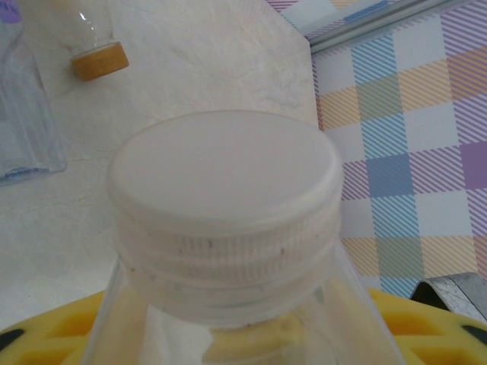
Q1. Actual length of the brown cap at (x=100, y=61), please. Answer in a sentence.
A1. Measured along its longest side, the brown cap at (x=100, y=61) is about 0.044 m.

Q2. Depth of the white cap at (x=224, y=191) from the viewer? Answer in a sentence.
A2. The white cap at (x=224, y=191) has a depth from the camera of 0.062 m.

